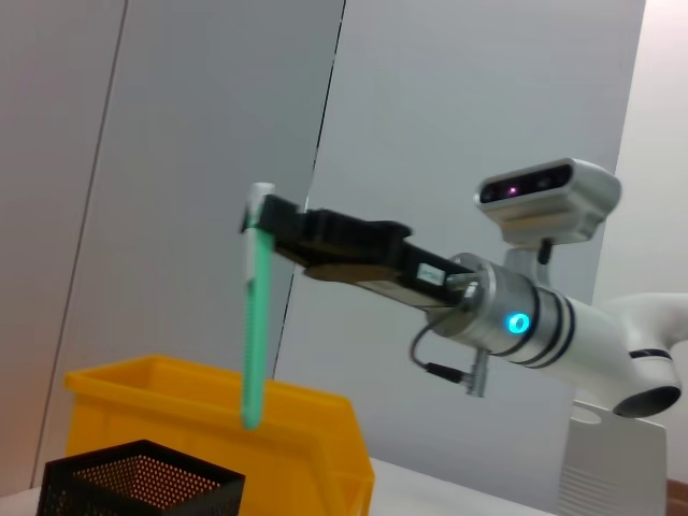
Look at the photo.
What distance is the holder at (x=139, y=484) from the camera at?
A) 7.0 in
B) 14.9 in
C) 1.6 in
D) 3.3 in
B) 14.9 in
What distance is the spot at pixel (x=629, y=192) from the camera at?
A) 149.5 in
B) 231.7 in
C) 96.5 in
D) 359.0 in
C) 96.5 in
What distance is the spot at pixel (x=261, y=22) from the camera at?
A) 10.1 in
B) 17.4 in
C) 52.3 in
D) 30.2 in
D) 30.2 in
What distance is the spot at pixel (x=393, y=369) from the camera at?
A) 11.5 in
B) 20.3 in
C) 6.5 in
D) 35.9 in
D) 35.9 in
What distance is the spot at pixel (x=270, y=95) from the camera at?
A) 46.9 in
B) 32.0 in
B) 32.0 in
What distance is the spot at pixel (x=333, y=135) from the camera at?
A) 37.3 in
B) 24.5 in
A) 37.3 in
